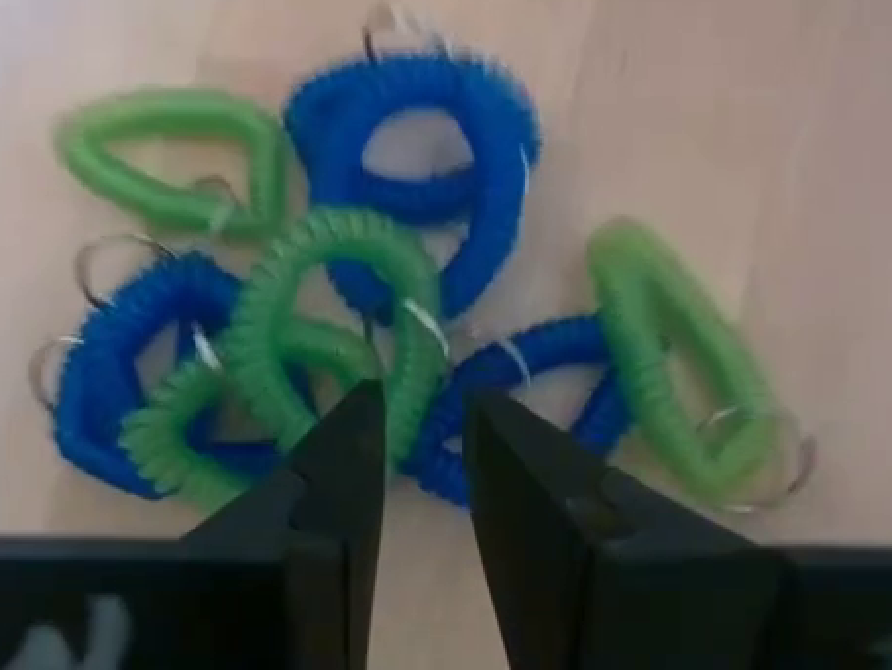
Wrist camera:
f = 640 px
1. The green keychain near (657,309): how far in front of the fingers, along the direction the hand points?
About 0.035 m along the axis.
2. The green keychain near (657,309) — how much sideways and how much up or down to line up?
0.053 m to the right and 0.009 m up, then it's aligned.
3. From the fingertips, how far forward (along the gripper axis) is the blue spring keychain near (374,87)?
0.051 m in the pointing direction.
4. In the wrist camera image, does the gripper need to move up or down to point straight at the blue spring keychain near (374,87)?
Up from the camera's view.
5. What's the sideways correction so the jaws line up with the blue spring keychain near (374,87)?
Roughly 0.009 m to the left.
